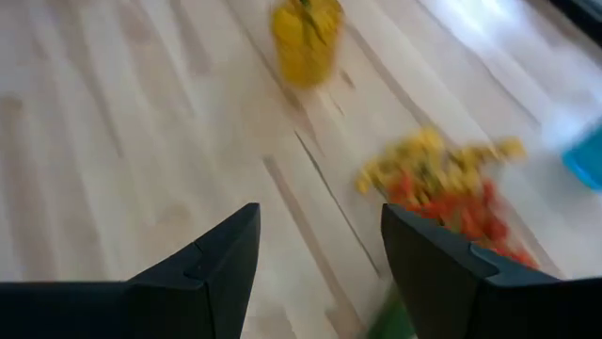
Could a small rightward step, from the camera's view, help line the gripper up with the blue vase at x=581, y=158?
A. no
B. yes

B

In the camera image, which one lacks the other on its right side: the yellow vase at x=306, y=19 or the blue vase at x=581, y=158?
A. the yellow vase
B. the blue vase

B

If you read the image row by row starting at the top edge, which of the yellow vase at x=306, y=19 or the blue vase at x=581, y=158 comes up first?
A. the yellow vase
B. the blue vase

A

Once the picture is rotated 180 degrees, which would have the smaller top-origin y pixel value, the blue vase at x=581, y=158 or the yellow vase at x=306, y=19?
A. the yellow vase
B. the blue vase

B

